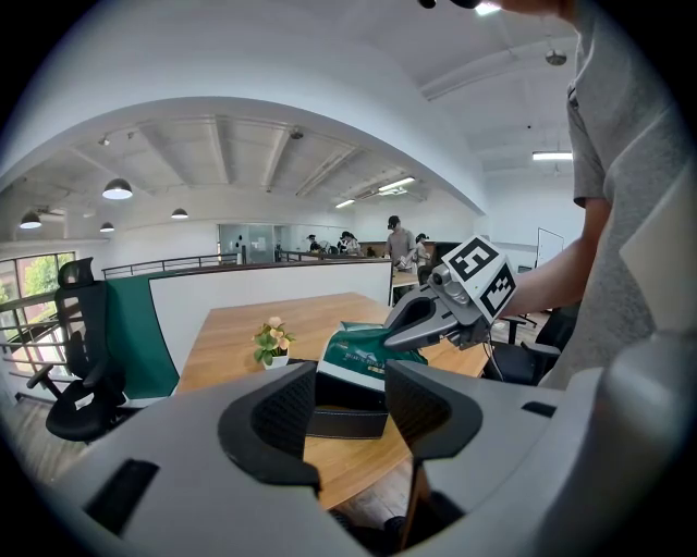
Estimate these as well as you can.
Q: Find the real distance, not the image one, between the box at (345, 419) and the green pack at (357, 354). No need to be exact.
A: 14 cm
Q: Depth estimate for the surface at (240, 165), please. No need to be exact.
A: 366 cm
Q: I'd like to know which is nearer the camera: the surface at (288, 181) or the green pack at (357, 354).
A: the green pack at (357, 354)
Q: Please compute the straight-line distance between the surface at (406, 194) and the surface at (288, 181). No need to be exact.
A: 390 cm
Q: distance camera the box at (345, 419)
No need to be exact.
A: 22 cm
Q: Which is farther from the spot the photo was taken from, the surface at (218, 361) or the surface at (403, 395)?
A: the surface at (218, 361)
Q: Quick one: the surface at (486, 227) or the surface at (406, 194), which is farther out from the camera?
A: the surface at (406, 194)
